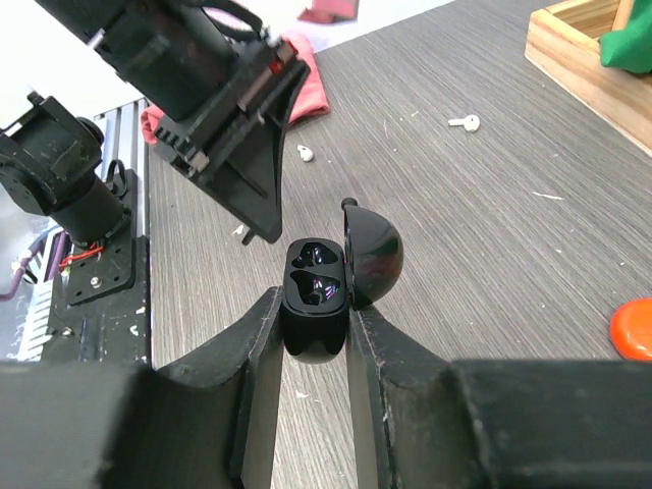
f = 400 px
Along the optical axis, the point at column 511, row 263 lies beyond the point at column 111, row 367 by 0.282 m.
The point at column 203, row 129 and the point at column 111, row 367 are 0.197 m apart.
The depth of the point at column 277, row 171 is 0.259 m.
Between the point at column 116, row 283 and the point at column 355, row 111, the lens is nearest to the point at column 116, row 283.
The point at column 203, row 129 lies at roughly 0.212 m from the camera.
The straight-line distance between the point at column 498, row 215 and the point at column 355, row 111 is 0.236 m.
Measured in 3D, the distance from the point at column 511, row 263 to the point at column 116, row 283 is 0.361 m.
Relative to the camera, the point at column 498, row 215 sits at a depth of 0.349 m.
